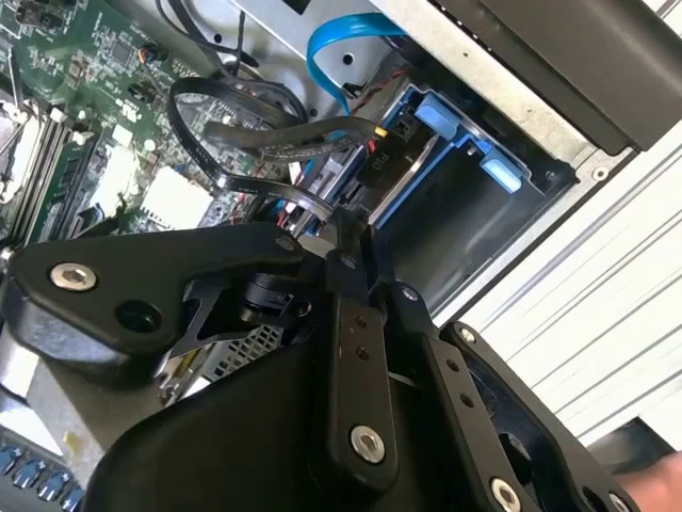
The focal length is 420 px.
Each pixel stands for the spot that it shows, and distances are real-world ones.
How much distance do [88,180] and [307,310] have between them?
307 millimetres

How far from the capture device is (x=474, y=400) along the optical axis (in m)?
0.086

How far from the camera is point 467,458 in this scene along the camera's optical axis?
0.070m

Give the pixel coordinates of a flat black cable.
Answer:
[289, 132]

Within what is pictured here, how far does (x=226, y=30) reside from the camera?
0.288 m

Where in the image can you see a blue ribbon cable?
[337, 31]

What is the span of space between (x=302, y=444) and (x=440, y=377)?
0.110 ft

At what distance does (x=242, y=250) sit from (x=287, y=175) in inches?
8.18

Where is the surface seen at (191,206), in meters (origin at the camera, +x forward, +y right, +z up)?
(0.330, -0.116, 0.037)

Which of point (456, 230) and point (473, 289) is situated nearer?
point (473, 289)

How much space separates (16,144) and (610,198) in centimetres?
45.8

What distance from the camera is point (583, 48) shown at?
0.128 m

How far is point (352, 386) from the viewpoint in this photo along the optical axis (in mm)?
75

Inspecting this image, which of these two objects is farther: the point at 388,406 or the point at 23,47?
the point at 23,47

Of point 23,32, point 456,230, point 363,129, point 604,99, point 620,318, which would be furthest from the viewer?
point 620,318

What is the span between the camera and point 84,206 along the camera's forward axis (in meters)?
0.347

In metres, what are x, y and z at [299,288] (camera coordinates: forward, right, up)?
(0.109, -0.010, -0.009)

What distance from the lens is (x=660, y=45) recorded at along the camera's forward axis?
129 millimetres

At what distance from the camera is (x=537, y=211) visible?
160 mm
